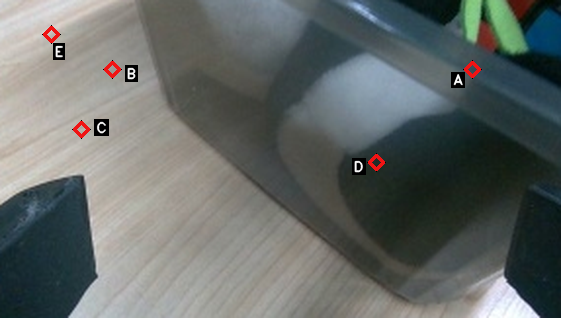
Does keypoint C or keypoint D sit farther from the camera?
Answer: Keypoint C
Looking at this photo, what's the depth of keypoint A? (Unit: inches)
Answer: About 3.5 inches
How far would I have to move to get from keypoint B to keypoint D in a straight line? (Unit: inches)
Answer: About 7.6 inches
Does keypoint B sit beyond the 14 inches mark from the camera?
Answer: No
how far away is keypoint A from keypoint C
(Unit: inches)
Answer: About 8.2 inches
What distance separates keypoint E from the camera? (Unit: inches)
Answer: About 10.9 inches
